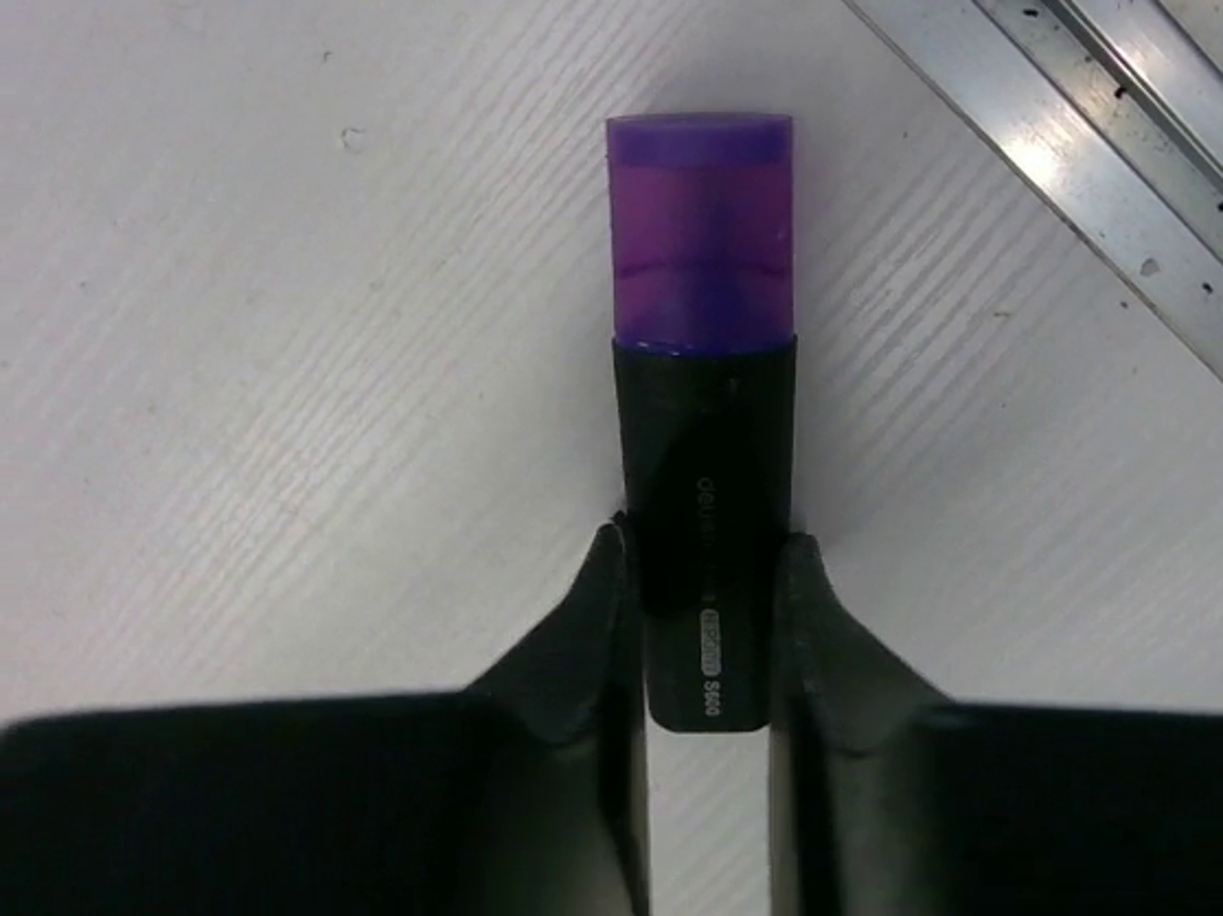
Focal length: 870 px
The purple cap sits 0.12 metres from the camera.
